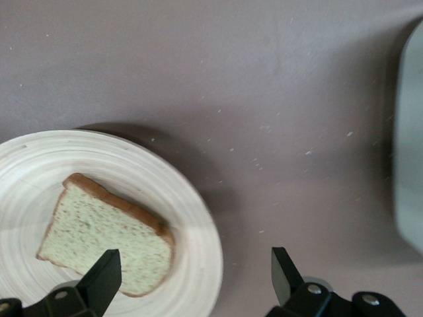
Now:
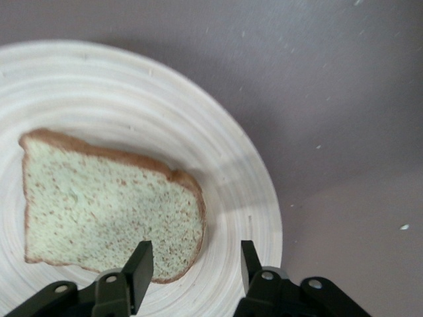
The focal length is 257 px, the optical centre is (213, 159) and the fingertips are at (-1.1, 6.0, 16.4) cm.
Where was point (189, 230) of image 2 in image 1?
[159, 267]
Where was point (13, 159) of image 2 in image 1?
[50, 186]
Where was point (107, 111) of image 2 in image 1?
[128, 177]
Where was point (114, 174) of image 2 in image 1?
[121, 220]
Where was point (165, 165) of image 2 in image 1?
[156, 220]
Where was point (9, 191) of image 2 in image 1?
[39, 205]
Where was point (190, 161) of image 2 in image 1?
[173, 222]
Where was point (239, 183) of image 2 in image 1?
[201, 247]
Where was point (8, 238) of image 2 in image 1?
[25, 236]
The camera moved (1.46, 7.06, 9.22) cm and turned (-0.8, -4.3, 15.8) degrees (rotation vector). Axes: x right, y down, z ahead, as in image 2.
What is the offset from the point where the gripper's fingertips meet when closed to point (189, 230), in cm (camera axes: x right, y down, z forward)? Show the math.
Match in image 1: (159, 267)
Lens distortion: small
With the camera's turn undone = (159, 267) rotated by (0.8, 4.3, -15.8) degrees = (209, 270)
Disparity in y = 270 - 230 = 40 px
Pixels from centre = 270 - 159 = 111 px
Depth = (focal length * move down - pixels from centre * move ahead) / disparity = (257 * 7.06 - 111 * 9.22) / 40 = (1814.42 - 1023.42) / 40 = 791 / 40 = 19.8 cm
Right of the camera = (x - centre x) * depth / focal length = (189 - 213) * 19.8 / 257 = -1.8 cm
Down from the camera = (y - centre y) * depth / focal length = (230 - 159) * 19.8 / 257 = 5.5 cm
Offset = (right, down, depth) - fingertips = (-1.8, 5.5, 19.8) - (-1.1, 6.0, 16.4) = (-0.7, -0.5, 3.4) cm
If I closed now, would that point be between the fingertips? no
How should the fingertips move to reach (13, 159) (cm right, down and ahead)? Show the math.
Match in image 1: (50, 186)
Lens distortion: small
With the camera's turn undone = (50, 186) rotated by (0.8, 4.3, -15.8) degrees = (88, 220)
Disparity in x = 88 - 13 = 75 px
Pixels from centre = 88 - 213 = -125 px
Depth = (focal length * move right - pixels from centre * move ahead) / disparity = (257 * 1.46 - (-125) * 9.22) / 75 = (375.22 - (-1152.5)) / 75 = 1527.72 / 75 = 20.4 cm
Right of the camera ~ -16.1 cm
Down from the camera ~ 0.0 cm
Offset = (right, down, depth) - fingertips = (-16.1, 0.0, 20.4) - (-1.1, 6.0, 16.4) = (-15.0, -6.0, 4.0) cm
If I closed now, would that point be between the fingertips? no
